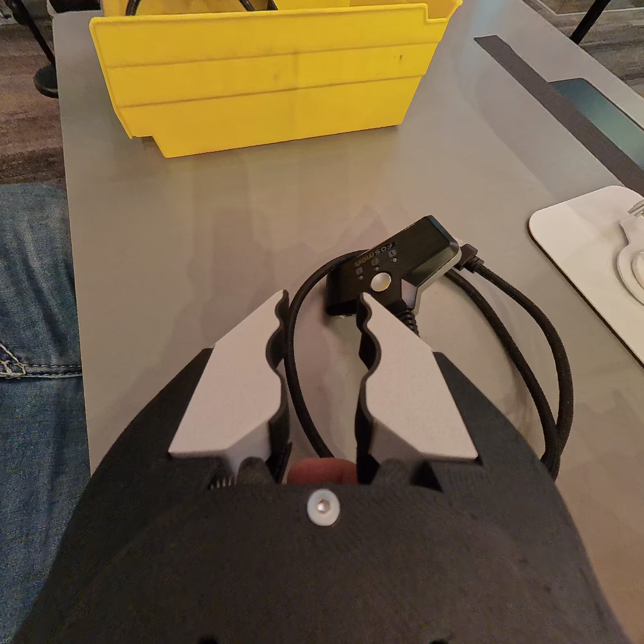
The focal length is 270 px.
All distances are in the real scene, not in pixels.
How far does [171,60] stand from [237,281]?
0.17 metres

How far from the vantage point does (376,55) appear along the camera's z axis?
0.24 meters

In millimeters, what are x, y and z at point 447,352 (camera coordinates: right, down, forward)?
(101, 25, 217)

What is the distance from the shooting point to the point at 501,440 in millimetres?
65

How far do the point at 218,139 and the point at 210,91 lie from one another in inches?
1.70

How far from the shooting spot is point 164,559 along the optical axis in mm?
43

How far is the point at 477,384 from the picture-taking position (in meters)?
0.21

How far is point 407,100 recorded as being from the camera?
0.29 metres

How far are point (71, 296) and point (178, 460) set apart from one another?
25.8 centimetres

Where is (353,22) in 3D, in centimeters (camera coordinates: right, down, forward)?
(2.5, -23.4, 21.2)

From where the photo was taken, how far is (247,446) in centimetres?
6.5

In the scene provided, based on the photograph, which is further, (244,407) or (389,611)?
(244,407)

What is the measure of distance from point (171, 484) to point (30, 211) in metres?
0.33

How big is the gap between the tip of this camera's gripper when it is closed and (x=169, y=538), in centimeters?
12.2

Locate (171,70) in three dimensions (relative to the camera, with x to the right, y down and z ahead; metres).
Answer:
(-0.113, -0.190, 0.204)

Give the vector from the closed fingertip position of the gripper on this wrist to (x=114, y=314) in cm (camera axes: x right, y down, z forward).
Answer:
(-15.6, 0.9, 5.0)

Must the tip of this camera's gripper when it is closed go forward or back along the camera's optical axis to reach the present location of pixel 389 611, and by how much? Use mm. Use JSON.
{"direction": "back", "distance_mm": 114}

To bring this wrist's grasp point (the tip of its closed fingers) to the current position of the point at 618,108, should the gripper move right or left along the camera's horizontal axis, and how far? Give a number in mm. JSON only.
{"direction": "right", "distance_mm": 426}

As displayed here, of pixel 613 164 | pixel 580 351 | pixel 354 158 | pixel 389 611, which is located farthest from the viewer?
pixel 613 164

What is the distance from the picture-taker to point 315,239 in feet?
0.81

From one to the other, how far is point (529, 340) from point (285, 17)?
313 millimetres

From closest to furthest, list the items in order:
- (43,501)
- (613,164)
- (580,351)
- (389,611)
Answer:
(389,611)
(43,501)
(580,351)
(613,164)

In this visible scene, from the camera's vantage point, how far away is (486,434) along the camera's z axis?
6.7cm

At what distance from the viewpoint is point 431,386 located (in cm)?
8.0

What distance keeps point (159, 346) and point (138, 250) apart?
9.0cm

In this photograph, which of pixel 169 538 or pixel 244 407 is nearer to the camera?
pixel 169 538
